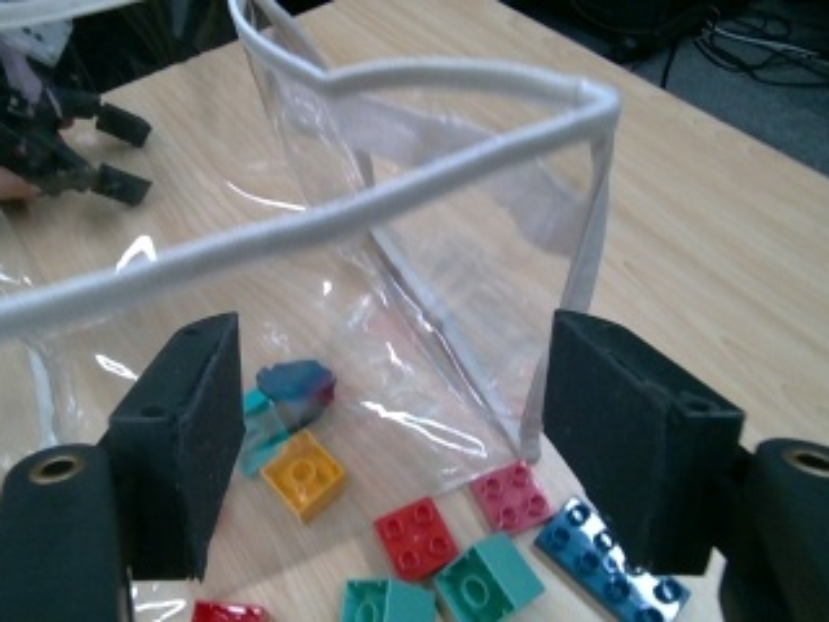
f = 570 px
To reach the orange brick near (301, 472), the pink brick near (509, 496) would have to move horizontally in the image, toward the left.
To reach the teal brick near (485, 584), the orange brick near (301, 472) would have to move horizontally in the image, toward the right.
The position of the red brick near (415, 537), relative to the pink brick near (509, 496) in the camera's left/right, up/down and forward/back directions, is 4.9 cm to the left, 1.4 cm down and 1.8 cm back.
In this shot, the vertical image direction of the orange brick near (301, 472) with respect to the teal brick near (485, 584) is up.
